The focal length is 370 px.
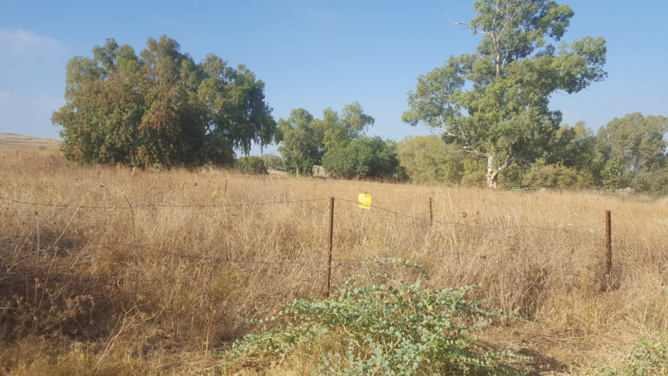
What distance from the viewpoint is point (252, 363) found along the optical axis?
312 centimetres

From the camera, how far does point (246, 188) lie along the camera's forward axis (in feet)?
28.9

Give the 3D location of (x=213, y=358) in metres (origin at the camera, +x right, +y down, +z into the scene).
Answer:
(-1.03, 1.46, 3.19)

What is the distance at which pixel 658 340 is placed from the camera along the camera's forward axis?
316 cm

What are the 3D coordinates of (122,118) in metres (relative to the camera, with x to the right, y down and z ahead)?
(-7.87, -2.59, 13.86)

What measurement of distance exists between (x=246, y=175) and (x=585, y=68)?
19057 mm

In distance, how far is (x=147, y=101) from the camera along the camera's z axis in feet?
46.8

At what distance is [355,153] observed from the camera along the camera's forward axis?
29297 millimetres

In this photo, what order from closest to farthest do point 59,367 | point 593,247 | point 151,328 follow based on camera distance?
point 59,367
point 151,328
point 593,247

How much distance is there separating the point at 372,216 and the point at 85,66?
101ft

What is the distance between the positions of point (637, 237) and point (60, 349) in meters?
8.18

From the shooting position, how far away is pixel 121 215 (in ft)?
16.7

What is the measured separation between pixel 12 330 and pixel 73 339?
0.48 meters

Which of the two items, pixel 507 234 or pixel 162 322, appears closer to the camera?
pixel 162 322

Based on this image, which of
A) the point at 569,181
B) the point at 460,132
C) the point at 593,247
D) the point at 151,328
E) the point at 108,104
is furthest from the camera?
the point at 569,181

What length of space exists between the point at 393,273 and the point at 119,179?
7.51 metres

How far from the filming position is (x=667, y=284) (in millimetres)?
4836

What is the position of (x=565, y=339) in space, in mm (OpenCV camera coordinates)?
(2451, 1603, 3928)

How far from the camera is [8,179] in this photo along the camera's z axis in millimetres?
7203

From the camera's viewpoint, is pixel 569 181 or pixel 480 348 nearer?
pixel 480 348

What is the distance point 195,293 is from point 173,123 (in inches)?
468

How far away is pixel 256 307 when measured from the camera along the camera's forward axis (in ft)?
12.5

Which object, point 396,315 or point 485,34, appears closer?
point 396,315
